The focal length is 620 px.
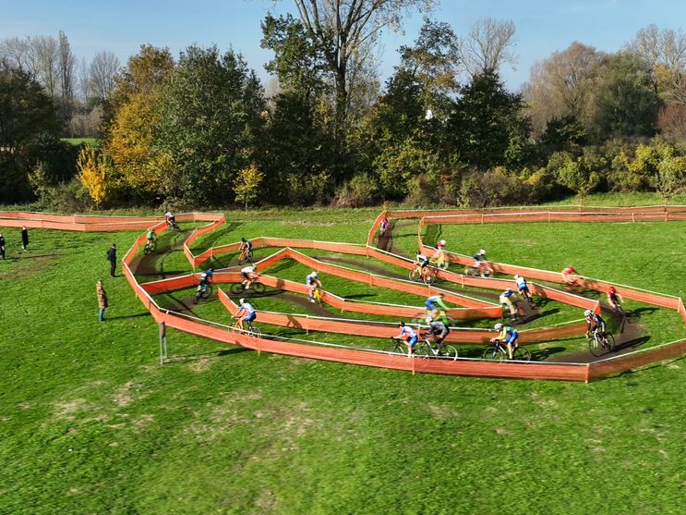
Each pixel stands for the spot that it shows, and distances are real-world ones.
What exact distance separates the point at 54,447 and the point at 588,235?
32.1 metres

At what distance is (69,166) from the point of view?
61.6 meters

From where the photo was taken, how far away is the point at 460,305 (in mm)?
27490

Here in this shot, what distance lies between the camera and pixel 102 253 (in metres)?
39.6

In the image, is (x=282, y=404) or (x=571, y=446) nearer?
(x=571, y=446)

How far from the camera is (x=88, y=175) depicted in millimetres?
53967

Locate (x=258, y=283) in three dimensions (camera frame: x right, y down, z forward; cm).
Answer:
(-420, 129, 3159)

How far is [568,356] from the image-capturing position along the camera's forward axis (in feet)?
71.8

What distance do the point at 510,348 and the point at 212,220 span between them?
31.3 metres

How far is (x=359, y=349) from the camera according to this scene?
22196 millimetres

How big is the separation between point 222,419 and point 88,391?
5.57m

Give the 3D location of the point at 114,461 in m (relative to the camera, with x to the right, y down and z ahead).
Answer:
(-6.05, 5.43, 17.01)

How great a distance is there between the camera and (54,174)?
6023 centimetres

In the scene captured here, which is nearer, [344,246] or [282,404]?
[282,404]

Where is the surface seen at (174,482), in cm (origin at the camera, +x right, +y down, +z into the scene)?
(-421, 562, 1593)

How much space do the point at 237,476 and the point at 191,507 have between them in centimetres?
145

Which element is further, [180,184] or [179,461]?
[180,184]

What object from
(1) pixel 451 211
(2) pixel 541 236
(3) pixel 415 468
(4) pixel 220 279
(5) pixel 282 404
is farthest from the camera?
(1) pixel 451 211

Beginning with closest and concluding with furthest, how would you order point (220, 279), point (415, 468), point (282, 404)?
1. point (415, 468)
2. point (282, 404)
3. point (220, 279)

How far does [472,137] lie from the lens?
57742 millimetres

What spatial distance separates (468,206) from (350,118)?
621 inches

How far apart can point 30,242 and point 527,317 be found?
3346 centimetres

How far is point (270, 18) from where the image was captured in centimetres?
5585
